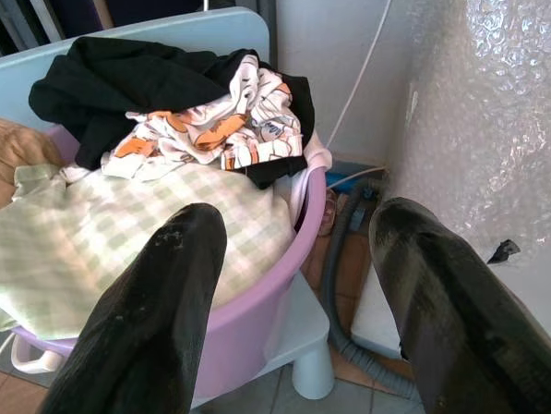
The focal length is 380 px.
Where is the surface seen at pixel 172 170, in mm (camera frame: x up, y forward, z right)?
(35, 360, -100)

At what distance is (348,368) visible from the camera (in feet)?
2.69

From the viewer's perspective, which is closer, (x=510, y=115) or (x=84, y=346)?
(x=84, y=346)

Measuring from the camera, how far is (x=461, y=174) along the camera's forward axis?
339 mm

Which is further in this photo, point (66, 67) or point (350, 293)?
point (350, 293)

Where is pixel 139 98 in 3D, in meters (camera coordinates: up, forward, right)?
(0.112, 0.379, -0.140)

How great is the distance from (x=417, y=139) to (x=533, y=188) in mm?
108

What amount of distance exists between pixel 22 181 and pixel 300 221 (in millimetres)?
283

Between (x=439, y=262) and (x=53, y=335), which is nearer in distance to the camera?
(x=439, y=262)

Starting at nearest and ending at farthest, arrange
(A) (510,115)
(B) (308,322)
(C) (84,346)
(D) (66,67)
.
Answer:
(C) (84,346)
(A) (510,115)
(D) (66,67)
(B) (308,322)

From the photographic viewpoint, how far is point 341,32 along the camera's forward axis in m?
0.84

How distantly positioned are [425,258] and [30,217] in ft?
1.23

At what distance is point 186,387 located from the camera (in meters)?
0.08

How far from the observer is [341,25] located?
831mm

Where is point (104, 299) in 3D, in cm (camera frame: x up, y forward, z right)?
(-1.7, 6.6, -3.0)

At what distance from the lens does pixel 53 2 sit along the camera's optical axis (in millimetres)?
1116

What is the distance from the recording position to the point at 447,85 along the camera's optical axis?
1.021ft

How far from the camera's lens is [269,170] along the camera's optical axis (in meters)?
0.36

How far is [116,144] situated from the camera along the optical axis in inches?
15.46

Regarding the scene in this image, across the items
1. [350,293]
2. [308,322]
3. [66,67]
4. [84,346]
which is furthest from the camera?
[350,293]

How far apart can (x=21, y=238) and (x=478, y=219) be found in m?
0.41

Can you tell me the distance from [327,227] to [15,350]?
79.9 cm

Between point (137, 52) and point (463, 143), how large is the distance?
349mm
